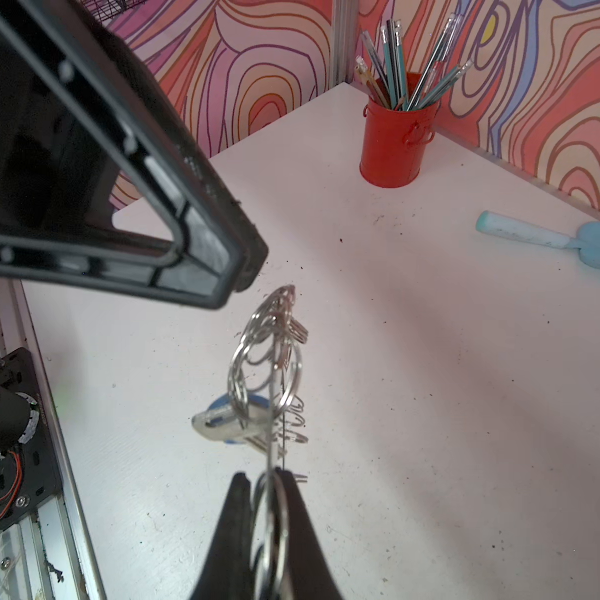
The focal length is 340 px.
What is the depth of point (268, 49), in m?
0.615
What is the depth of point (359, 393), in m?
0.372
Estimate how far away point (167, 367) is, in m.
0.423
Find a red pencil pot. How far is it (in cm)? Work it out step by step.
Pixel: (399, 132)
Edges: (395, 187), (400, 111)
Size in pixels = sqrt((400 - 395)^2 + (187 - 111)^2) = 76 px
Actual size ≈ 10.6 cm
Distance from the camera = focal length * actual size / size in pixels = 340 * 10.6 / 76 = 47.4 cm
